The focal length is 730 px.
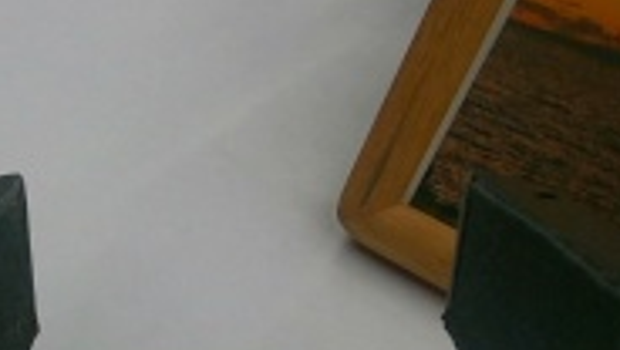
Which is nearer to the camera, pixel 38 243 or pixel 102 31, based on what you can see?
pixel 38 243

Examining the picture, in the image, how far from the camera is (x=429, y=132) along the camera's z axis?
18.1 cm

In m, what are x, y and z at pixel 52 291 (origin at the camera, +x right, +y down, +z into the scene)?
(-0.064, 0.029, 0.174)

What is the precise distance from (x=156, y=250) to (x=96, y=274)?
18 millimetres

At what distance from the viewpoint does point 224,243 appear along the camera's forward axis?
196mm

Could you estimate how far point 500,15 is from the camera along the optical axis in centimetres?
17.0

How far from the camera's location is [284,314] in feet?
0.60

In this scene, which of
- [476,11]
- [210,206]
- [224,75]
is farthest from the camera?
[224,75]

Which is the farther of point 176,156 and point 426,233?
point 176,156

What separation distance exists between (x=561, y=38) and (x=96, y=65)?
5.67 inches

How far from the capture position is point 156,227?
19.5 cm

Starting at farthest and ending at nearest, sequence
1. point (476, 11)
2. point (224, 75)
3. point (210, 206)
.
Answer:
point (224, 75) → point (210, 206) → point (476, 11)

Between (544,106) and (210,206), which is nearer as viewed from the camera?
(544,106)

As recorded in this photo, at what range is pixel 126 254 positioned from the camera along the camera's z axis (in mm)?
187

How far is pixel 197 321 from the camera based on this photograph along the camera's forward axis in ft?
0.58

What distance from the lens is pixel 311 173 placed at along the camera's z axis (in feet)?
0.73

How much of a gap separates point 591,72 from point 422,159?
0.04m

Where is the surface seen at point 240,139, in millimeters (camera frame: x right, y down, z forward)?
(-22, -11, 227)

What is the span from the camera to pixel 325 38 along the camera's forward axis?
0.28 m

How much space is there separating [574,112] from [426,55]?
3.4cm

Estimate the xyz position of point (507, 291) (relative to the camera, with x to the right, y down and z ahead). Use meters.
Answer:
(0.024, 0.015, 0.095)

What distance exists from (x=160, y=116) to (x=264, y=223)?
0.176 ft

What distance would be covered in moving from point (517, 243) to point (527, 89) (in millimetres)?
88
